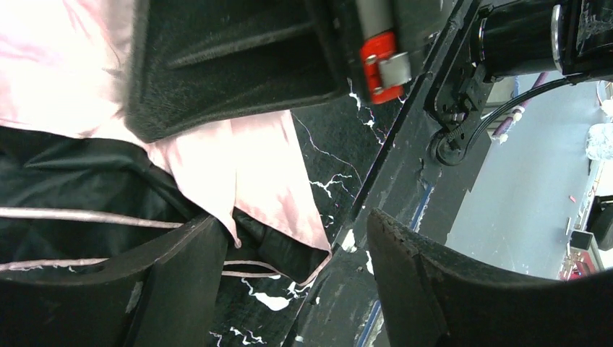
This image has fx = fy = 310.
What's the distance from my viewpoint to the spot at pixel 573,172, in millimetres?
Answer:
520 millimeters
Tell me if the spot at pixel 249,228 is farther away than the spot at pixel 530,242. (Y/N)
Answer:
N
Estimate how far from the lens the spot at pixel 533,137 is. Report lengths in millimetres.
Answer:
397 millimeters
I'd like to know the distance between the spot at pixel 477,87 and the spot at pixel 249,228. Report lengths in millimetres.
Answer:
245 millimeters
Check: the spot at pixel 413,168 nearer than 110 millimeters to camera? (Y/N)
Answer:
N
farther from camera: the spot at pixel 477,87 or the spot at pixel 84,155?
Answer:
The spot at pixel 477,87
